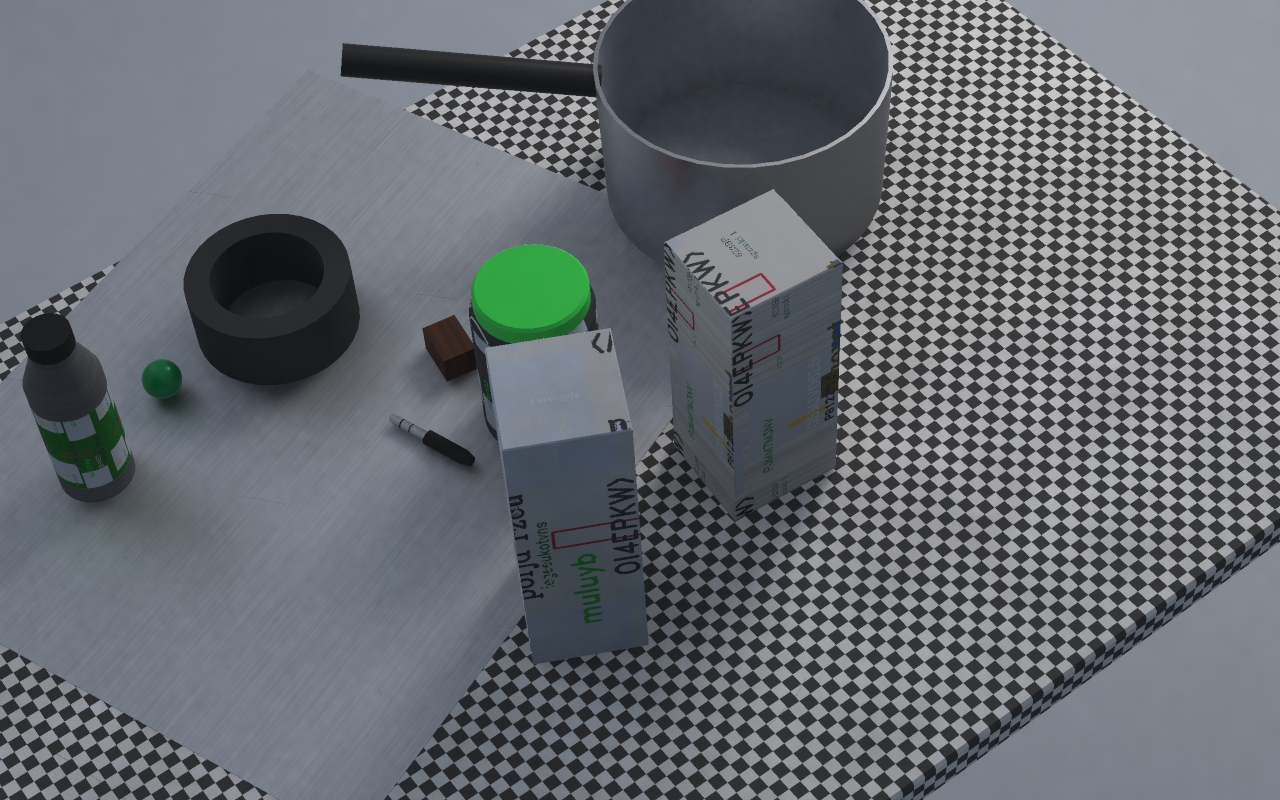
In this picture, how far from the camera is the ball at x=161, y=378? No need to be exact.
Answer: 5ft
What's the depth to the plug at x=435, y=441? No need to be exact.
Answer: 5ft
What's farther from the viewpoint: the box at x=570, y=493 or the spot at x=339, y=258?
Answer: the spot at x=339, y=258
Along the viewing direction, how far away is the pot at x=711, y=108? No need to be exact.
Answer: 6ft
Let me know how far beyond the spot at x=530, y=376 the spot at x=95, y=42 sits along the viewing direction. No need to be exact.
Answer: 5ft
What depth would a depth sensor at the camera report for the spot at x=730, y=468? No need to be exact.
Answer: 5ft
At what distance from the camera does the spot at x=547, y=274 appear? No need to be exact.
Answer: 5ft
